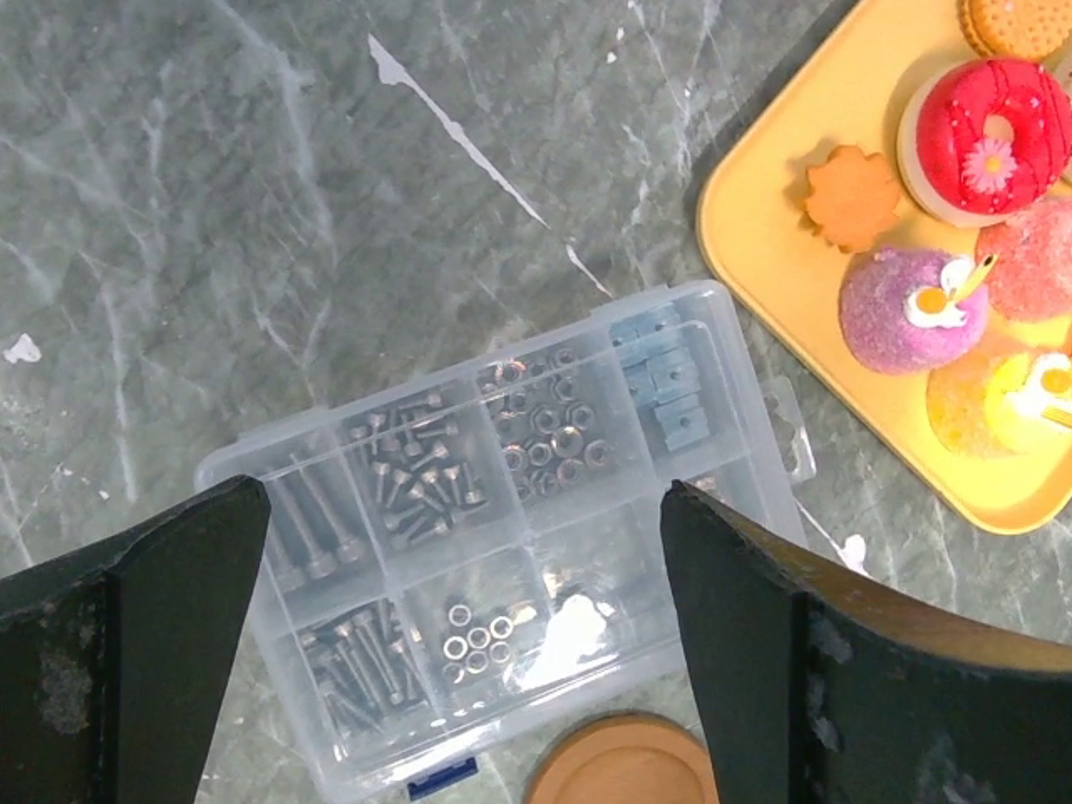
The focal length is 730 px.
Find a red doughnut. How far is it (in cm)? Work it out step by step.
Location: (990, 87)
Endpoints: (930, 188), (1054, 80)
Apparent size = √((1054 − 930)² + (188 − 80)²) = 164 px
Real size ≈ 6.4 cm
Depth = focal length × real size / apparent size = 730 × 6.4 / 164 = 28.5 cm
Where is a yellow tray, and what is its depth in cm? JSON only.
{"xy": [896, 42], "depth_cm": 31.2}
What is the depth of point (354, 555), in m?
0.25
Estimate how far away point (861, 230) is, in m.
0.30
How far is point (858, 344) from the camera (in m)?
0.31
